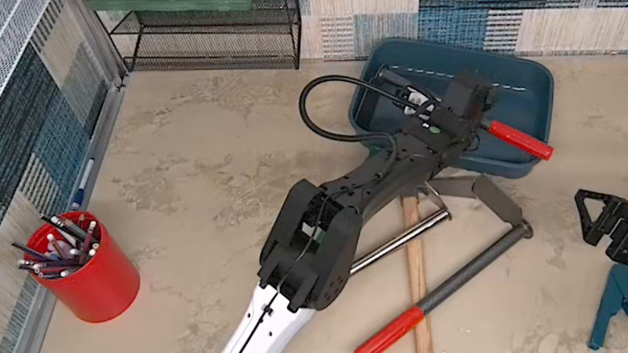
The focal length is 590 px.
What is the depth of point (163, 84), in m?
1.225
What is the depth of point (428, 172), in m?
0.792
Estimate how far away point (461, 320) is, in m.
0.891
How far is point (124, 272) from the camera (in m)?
0.964
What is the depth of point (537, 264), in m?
0.955
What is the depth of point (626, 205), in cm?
68.0
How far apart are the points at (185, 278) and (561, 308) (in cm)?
58.8
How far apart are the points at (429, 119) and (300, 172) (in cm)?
30.8
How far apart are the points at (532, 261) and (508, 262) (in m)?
0.040
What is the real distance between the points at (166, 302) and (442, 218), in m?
0.451
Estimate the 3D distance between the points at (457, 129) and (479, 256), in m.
0.224
